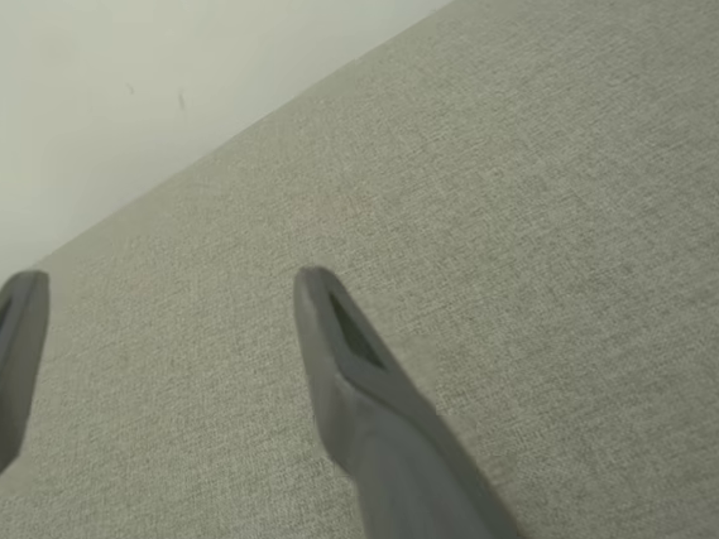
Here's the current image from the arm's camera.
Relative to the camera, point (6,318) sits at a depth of 0.086 m.
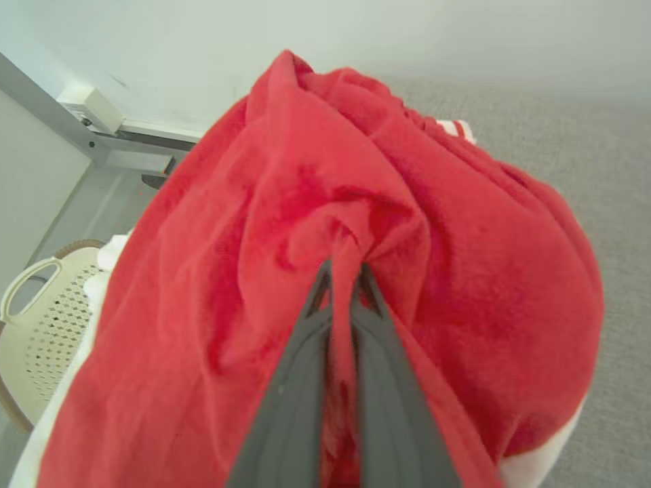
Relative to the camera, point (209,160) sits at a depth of 0.167 m.
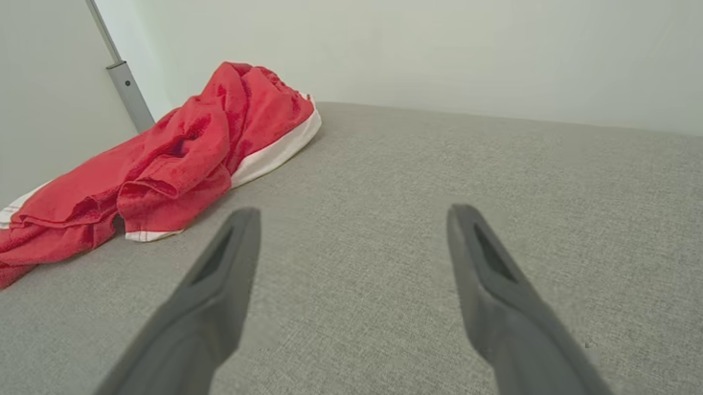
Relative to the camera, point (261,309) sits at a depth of 0.272 m.
